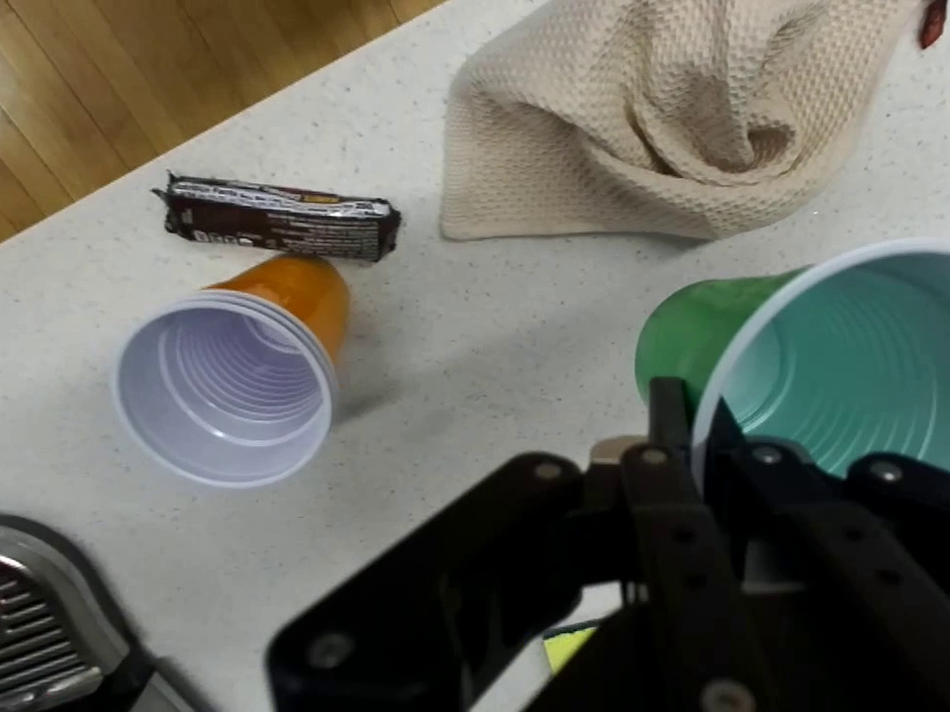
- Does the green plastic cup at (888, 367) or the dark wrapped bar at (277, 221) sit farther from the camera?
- Farther: the dark wrapped bar
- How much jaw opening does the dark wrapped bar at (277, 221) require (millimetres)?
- Roughly 37 millimetres.
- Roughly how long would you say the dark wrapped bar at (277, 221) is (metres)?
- Around 0.123 metres long.
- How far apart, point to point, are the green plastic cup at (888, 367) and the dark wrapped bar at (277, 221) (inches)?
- Straight line: 12.5 inches.
